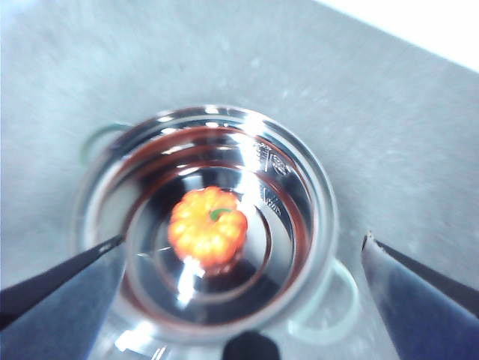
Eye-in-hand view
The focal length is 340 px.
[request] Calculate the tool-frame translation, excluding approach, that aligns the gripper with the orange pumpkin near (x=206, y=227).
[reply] left by 0.037 metres, down by 0.089 metres
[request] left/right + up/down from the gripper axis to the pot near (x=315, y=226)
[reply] right by 0.064 metres, down by 0.078 metres
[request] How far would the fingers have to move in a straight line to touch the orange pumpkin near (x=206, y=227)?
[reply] about 0.196 metres
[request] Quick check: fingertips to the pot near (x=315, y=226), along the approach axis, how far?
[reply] about 0.154 metres
